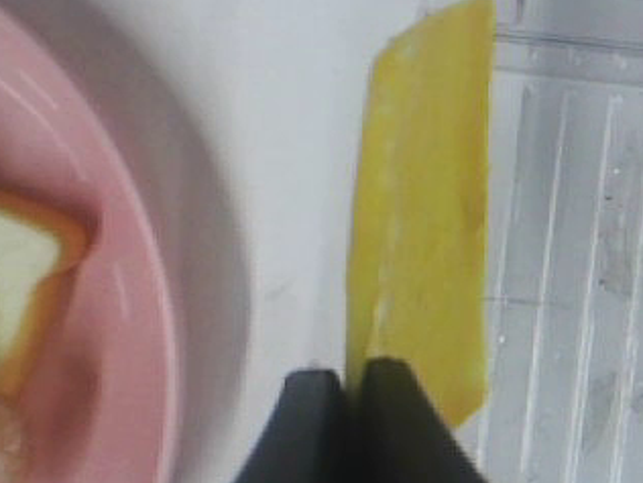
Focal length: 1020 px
The real-world distance between pixel (186,467) and pixel (27,231) is approximately 7.7 centimeters.
From the viewpoint of this photo, pixel (27,231) is 24.1 centimeters away.
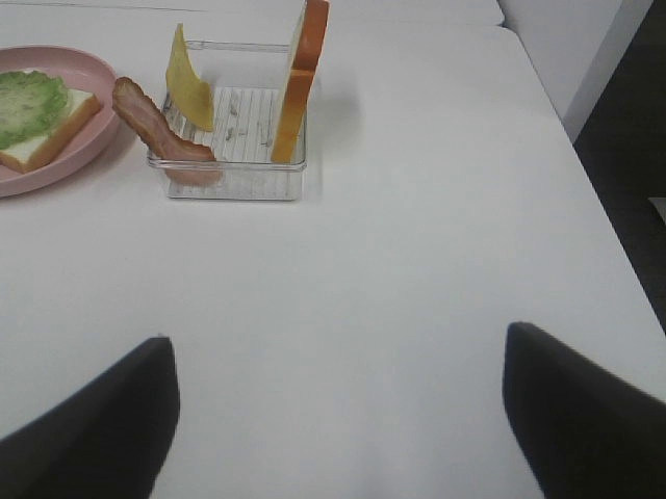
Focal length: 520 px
The real-world distance between pixel (616,334) and pixel (481,348) is approximately 10.8 centimeters.
From the viewpoint of this photo, pixel (202,439) is 33.3 centimeters away.
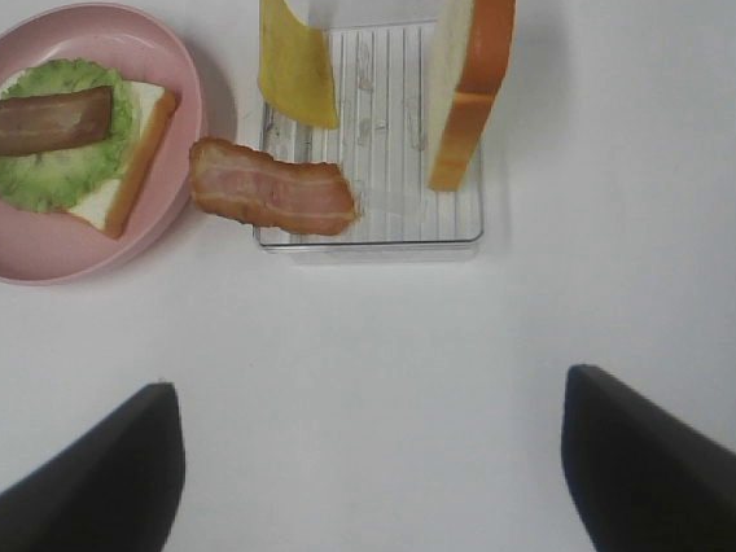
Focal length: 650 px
The real-world distance between pixel (55,377) and pixel (333,284) is approximately 18.8 centimeters.
From the viewpoint of this photo, pixel (302,27) is 43.7 centimeters away.
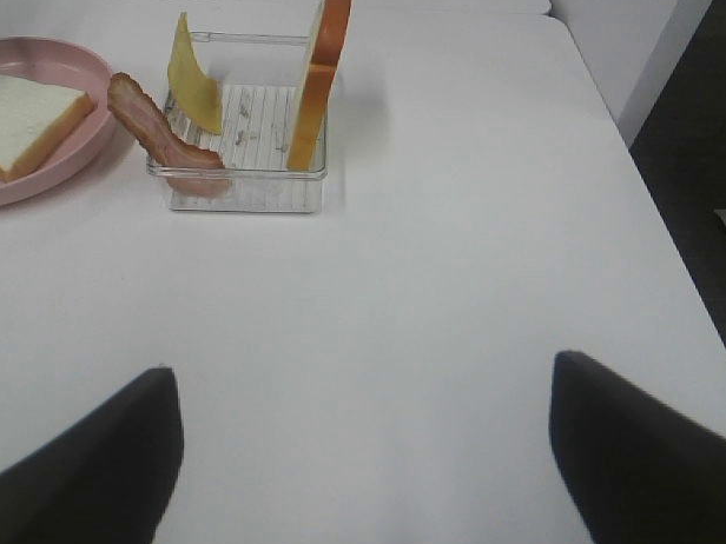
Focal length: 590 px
The real-world distance between pixel (501,272) and pixel (63,4) is approximately 55.1 centimeters.
From the viewpoint of this photo, pixel (652,343) is 41.4 centimeters away.
